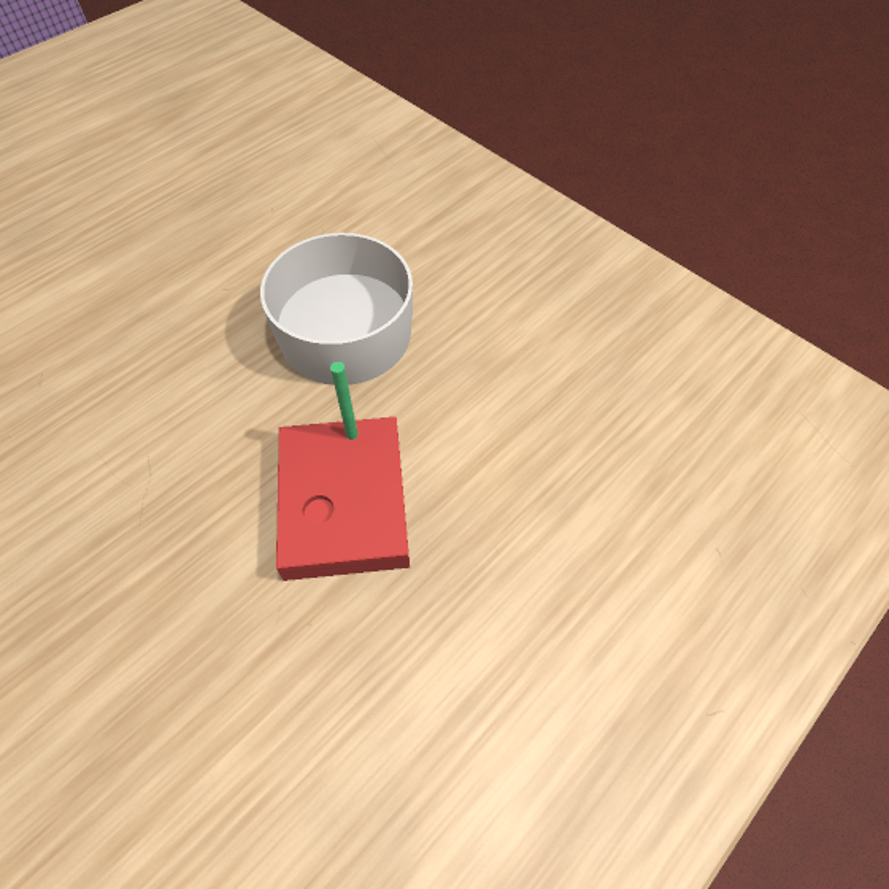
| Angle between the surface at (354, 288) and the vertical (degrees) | 90 |
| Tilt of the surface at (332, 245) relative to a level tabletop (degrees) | 88 |
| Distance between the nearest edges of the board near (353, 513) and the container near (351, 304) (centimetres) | 2.9 |
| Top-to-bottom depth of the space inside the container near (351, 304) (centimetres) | 2.5 |
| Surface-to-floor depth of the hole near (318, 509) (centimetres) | 0.4 |
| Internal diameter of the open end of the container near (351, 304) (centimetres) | 6.6 |
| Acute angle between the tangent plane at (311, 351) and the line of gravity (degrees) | 2 |
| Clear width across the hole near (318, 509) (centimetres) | 1.3 |
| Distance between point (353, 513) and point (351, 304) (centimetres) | 11.9 |
